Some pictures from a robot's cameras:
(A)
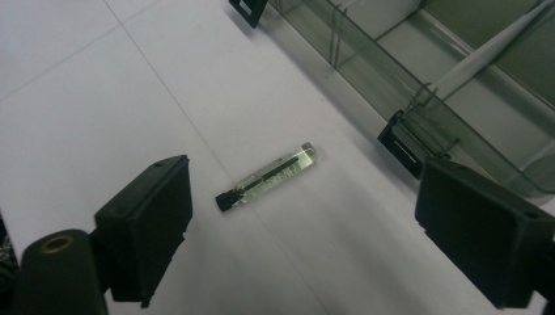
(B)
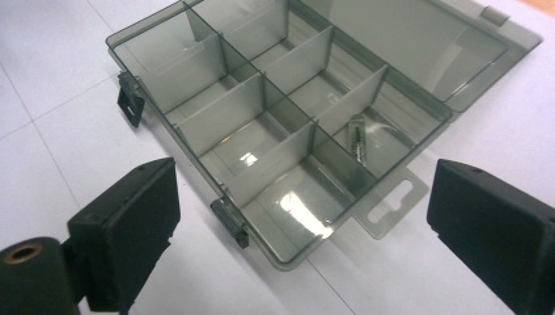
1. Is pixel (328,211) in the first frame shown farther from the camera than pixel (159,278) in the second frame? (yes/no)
No
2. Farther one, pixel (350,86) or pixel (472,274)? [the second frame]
Pixel (350,86)
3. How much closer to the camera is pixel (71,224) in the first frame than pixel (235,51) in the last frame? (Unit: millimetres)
46 mm
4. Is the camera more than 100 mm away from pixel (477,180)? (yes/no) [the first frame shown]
No
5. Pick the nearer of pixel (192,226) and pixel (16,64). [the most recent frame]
Pixel (192,226)
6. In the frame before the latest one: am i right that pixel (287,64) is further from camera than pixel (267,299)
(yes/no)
Yes
